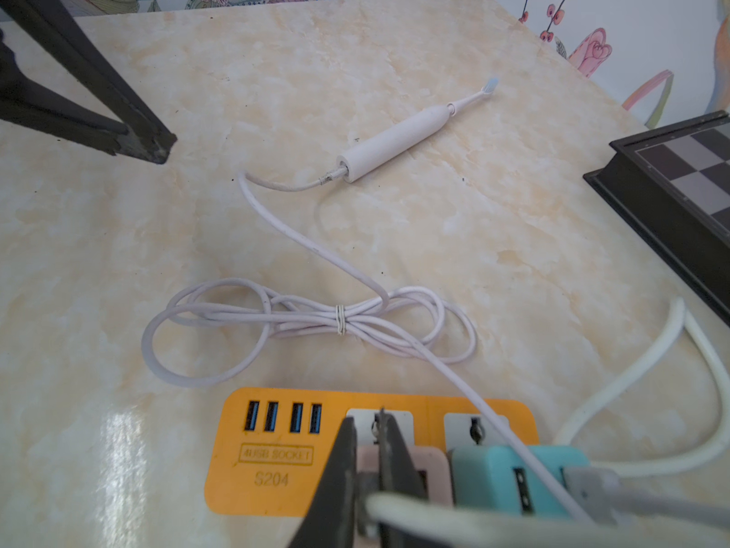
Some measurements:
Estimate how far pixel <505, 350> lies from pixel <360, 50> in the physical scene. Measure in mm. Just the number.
377

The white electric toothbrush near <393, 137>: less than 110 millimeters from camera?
no

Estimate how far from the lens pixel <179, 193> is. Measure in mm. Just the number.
253

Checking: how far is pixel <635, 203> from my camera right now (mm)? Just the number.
264

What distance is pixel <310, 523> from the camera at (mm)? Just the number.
61

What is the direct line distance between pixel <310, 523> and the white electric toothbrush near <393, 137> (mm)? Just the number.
275

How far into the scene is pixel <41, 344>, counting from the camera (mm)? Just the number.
190

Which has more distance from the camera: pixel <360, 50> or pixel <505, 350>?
pixel <360, 50>

